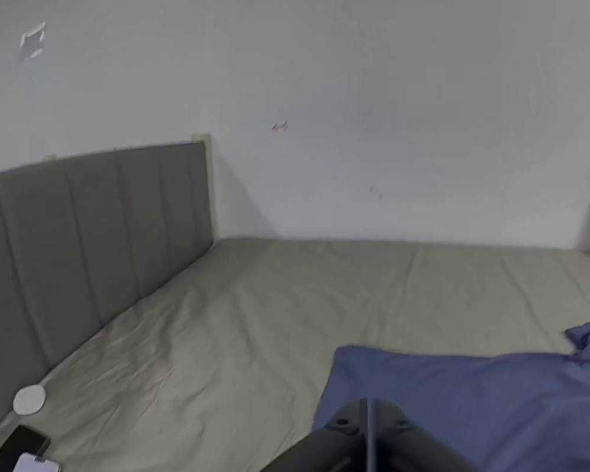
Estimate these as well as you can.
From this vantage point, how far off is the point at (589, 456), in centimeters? Approx. 23.3 cm.
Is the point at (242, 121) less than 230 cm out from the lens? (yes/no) Yes.
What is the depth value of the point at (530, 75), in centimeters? Approx. 87.9 cm.
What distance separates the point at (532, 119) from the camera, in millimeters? Approx. 921 mm.
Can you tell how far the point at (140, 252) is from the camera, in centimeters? Approx. 79.7 cm.
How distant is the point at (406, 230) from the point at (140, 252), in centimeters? Approx. 84.4 cm.
